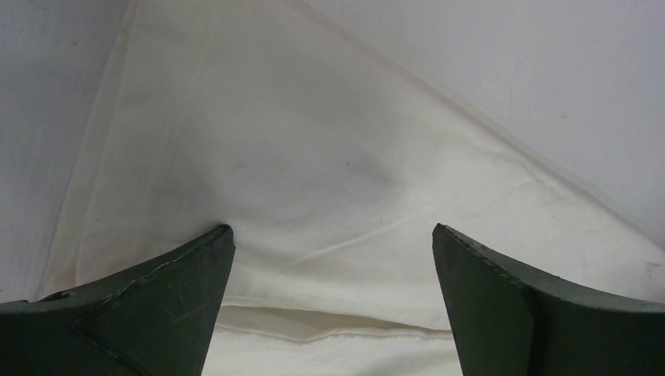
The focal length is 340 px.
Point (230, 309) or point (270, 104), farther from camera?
point (230, 309)
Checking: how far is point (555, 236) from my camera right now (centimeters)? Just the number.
22.9
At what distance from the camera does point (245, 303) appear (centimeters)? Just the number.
16.0
